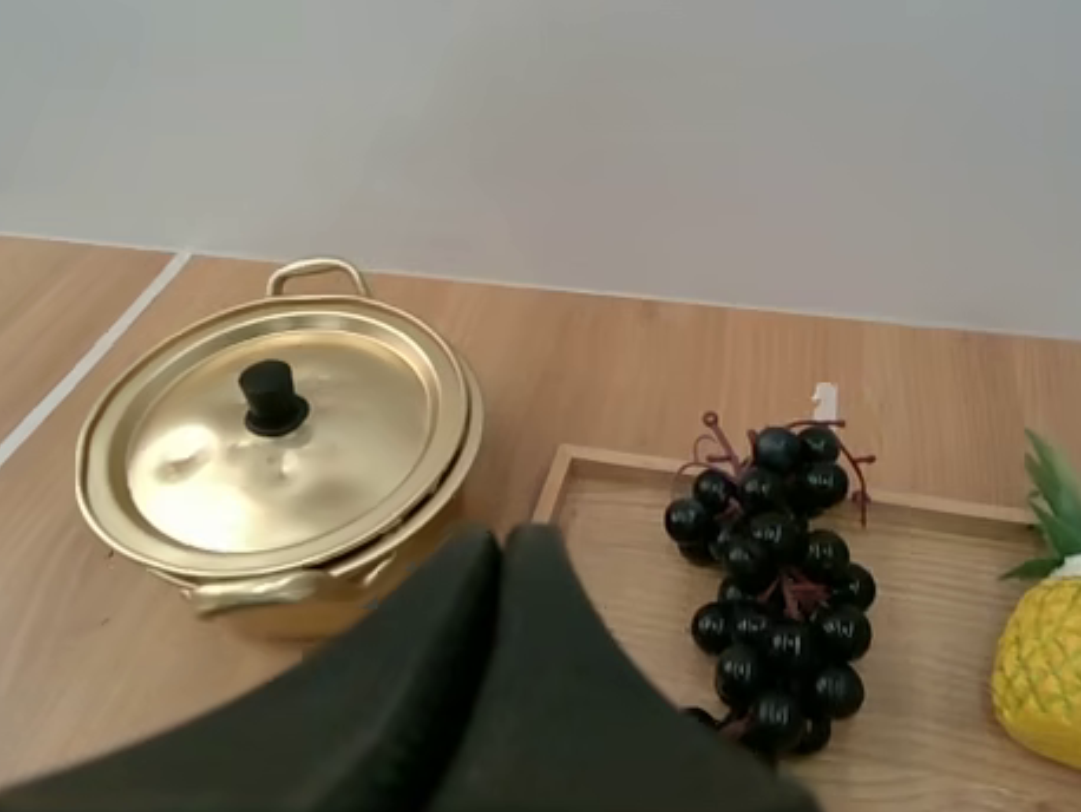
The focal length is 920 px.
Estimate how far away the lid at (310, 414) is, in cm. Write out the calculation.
Physical size ≈ 16.5 cm
Opposite edges: (106, 540), (438, 336)
Size in the image = √((438 − 106)² + (540 − 336)²) = 390 px
Distance from the camera = focal length × physical size / size in the image = 920 × 16.5 / 390 = 38.9 cm
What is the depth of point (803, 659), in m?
0.333
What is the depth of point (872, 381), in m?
0.511
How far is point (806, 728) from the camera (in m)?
0.327
